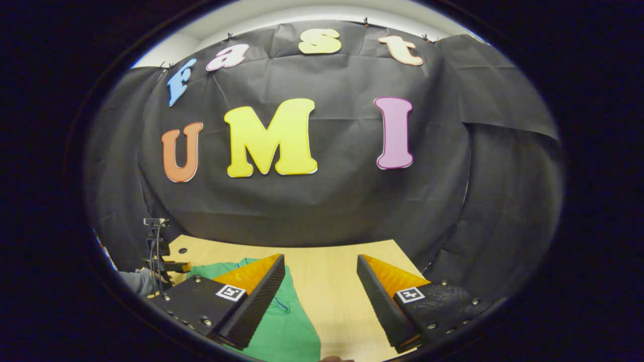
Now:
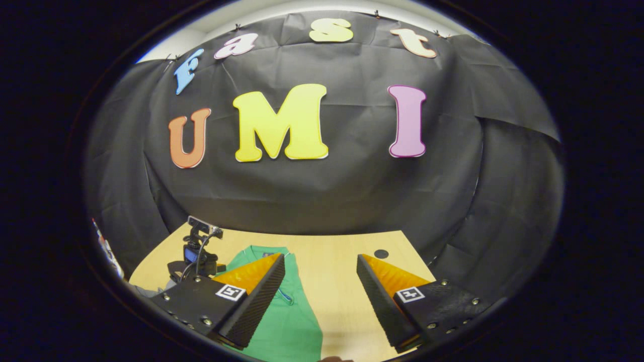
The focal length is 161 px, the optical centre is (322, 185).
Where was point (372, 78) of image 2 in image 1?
[359, 90]
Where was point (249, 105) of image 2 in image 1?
[240, 121]
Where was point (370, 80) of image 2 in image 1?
[357, 92]
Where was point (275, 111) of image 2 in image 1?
[265, 127]
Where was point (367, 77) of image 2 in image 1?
[354, 89]
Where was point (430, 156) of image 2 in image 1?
[419, 165]
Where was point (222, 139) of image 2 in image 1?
[214, 153]
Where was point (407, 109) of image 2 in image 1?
[393, 121]
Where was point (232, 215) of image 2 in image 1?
[226, 229]
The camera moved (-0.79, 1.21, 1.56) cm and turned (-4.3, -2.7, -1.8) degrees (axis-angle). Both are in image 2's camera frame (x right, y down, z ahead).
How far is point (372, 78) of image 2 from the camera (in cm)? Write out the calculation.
In image 1: (359, 90)
Lens distortion: too large to triangulate
Depth ≈ 45.7 cm
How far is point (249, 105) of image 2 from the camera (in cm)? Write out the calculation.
In image 1: (240, 121)
Lens distortion: too large to triangulate
Depth ≈ 49.8 cm
